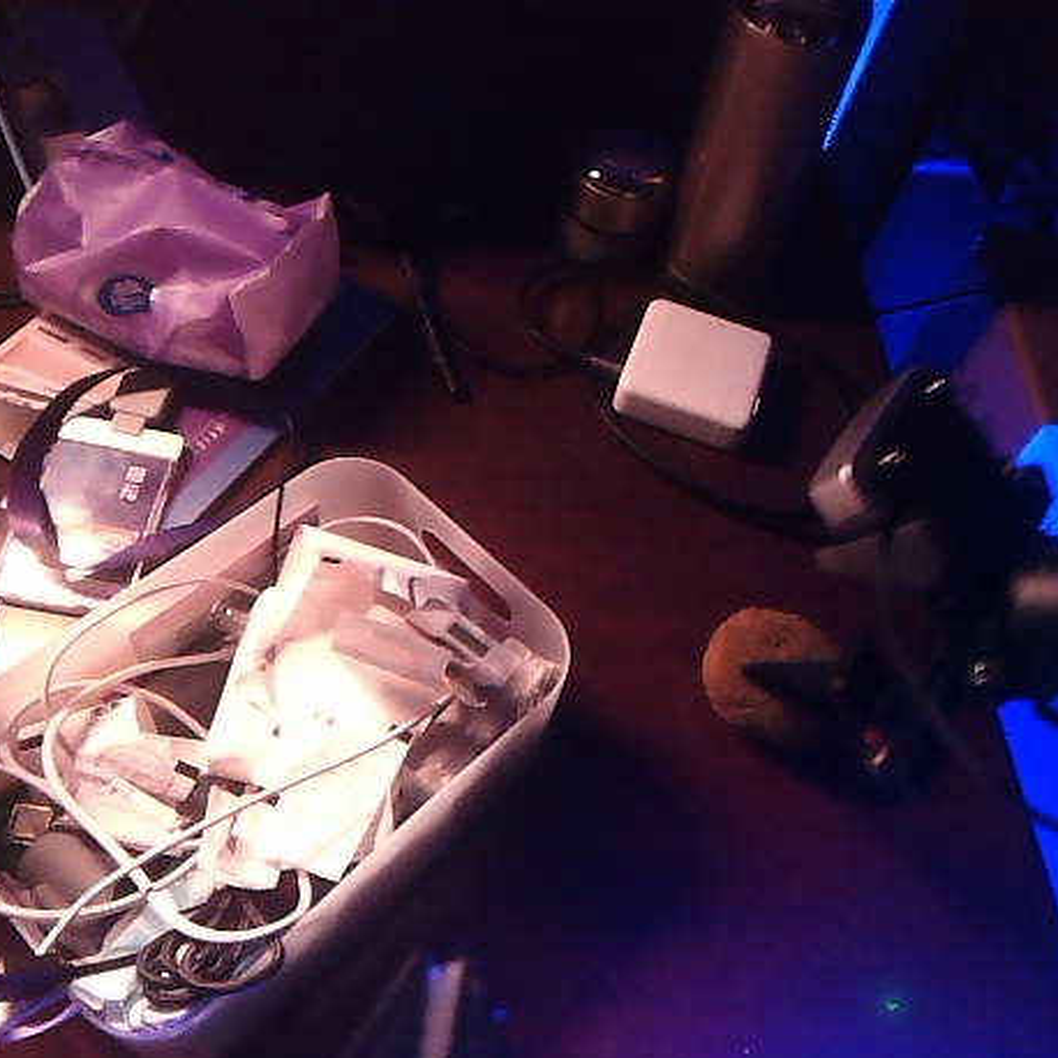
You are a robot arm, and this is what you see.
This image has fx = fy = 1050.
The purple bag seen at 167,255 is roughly 9.7 centimetres across.
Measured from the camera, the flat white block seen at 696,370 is 60.6 centimetres away.
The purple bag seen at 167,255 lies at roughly 52.4 centimetres from the camera.
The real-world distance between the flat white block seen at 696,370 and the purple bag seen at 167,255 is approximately 29.1 centimetres.
